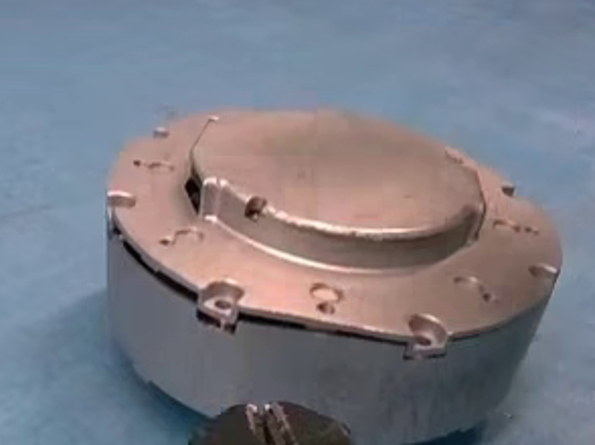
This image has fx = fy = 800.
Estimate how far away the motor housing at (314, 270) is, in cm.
15.3
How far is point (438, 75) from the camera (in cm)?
35.0
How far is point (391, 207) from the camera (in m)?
0.15
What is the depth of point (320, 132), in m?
0.18
